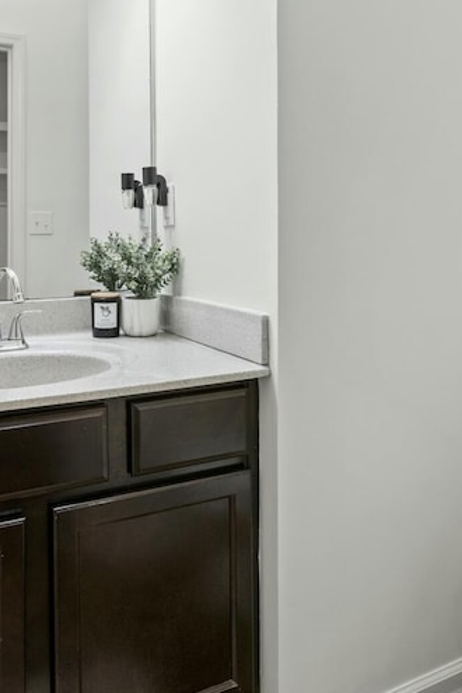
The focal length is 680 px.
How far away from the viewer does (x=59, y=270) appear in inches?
74.0

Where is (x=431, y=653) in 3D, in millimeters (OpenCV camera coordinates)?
(467, 705, 1803)

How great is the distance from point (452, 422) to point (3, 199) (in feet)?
4.19

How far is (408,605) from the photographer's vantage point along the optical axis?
174cm

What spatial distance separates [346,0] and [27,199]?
3.20ft

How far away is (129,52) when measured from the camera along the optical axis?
1887mm

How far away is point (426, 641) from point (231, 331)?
870mm

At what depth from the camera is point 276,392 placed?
147 cm

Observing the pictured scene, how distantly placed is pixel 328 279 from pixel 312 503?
48 cm

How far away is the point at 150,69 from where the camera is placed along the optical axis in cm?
189

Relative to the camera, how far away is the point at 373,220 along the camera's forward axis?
152 cm

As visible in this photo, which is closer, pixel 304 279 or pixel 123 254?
pixel 304 279

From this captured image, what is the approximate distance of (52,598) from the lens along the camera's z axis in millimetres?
1339

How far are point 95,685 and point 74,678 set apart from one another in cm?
5

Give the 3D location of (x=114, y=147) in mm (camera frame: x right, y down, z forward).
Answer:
(-340, -579, 1907)

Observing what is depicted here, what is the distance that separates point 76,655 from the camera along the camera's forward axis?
4.53 feet

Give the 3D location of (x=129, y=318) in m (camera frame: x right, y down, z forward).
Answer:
(-0.27, -0.08, 1.82)

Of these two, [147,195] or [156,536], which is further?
[147,195]

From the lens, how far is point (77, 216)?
1.89 metres

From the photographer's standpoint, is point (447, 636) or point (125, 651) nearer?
point (125, 651)

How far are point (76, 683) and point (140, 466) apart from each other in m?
0.41
